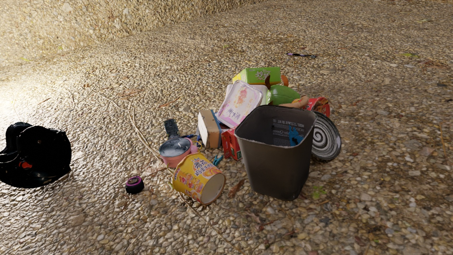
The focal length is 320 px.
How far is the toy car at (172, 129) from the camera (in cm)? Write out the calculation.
Endpoints: (168, 119), (174, 138)
Physical size ≈ 8.1 cm
Size in pixels = √((174 − 168)² + (138 − 119)²) = 20 px
Distance from the camera = focal length × physical size / size in pixels = 320 × 8.1 / 20 = 129.6 cm
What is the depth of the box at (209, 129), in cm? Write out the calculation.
Endpoints: (209, 109), (209, 148)
Physical size ≈ 14.7 cm
Size in pixels = 148 − 109 = 39 px
Distance from the camera = focal length × physical size / size in pixels = 320 × 14.7 / 39 = 120.6 cm
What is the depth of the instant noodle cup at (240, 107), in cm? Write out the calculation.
Endpoints: (251, 85), (229, 127)
Physical size ≈ 18.0 cm
Size in pixels = √((251 − 229)² + (127 − 85)²) = 47 px
Distance from the camera = focal length × physical size / size in pixels = 320 × 18.0 / 47 = 122.6 cm
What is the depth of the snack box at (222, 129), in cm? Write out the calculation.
Endpoints: (213, 110), (221, 145)
Physical size ≈ 14.1 cm
Size in pixels = √((221 − 213)² + (145 − 110)²) = 36 px
Distance from the camera = focal length × physical size / size in pixels = 320 × 14.1 / 36 = 125.3 cm
